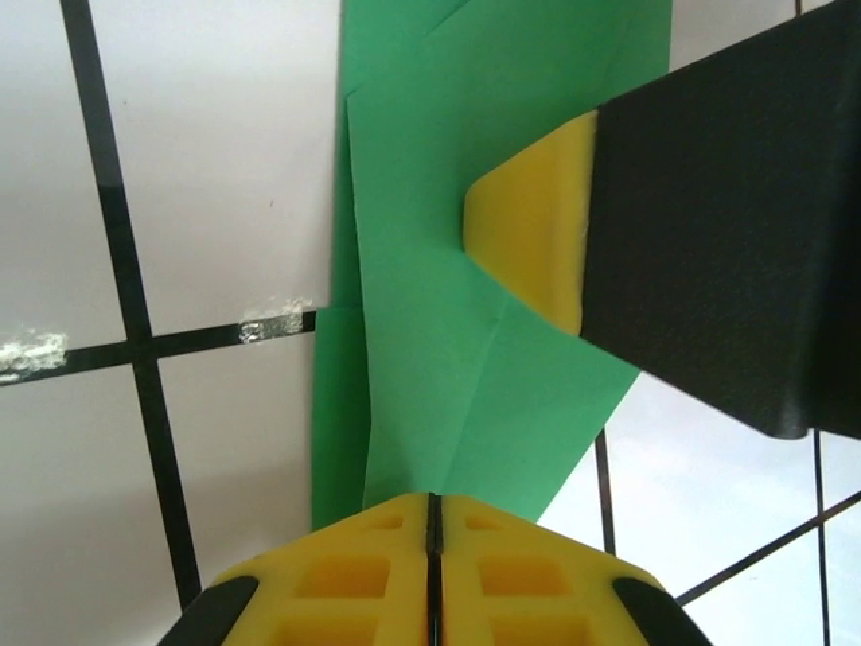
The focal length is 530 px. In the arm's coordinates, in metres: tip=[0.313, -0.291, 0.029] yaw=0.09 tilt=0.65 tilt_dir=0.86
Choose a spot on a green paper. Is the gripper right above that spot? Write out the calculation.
Green paper: at (342, 407)
Spot straight below the gripper: (388, 486)
Offset right in the picture ~ -0.009 m
Offset up in the picture ~ 0.018 m
Picture right, in the arm's axes = (cos(yaw), sin(yaw)) = (cos(0.09), sin(0.09)) = (0.996, 0.090)
Picture up, in the arm's axes = (-sin(yaw), cos(yaw)) = (-0.090, 0.996)
Move = offset right * picture right + offset up * picture up = -0.009 * (0.996, 0.090) + 0.018 * (-0.090, 0.996) = (-0.011, 0.017) m
New position = tip + move = (0.313, -0.291) + (-0.011, 0.017) = (0.302, -0.274) m
Length of the move = sqrt((-0.011)**2 + 0.017**2) = 0.02025 m
Lined up (within 0.02 m)? 0.02025 >= 0.02, so no
